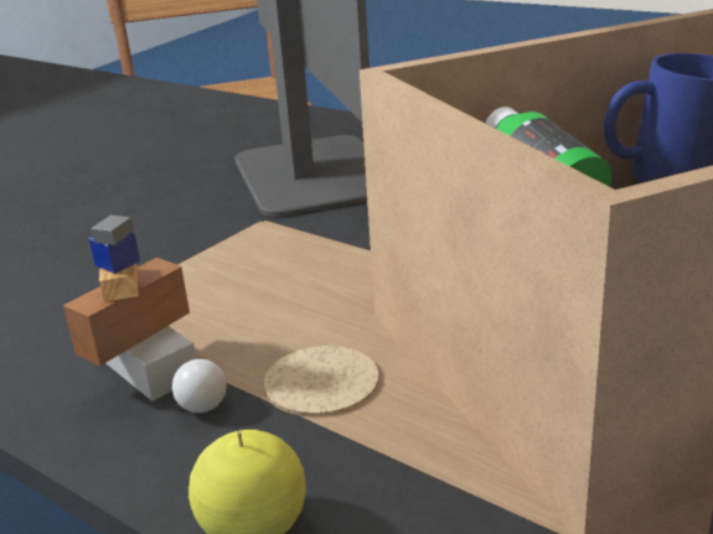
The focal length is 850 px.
Input: Check which of the block near (x=115, y=254) and the monitor near (x=313, y=40) is farther from the camera.
Output: the monitor
Input: Find out if the ball near (x=199, y=385) is farther than 100 centimetres from the camera
(yes/no)
Output: no
Input: Give me the depth of the spot at (x=671, y=160).
Output: roughly 69.6 centimetres
Input: depth of the spot at (x=625, y=524)
Output: roughly 51.2 centimetres
Input: The spot at (x=97, y=244) or the spot at (x=471, y=247), which one's closer?
Output: the spot at (x=471, y=247)
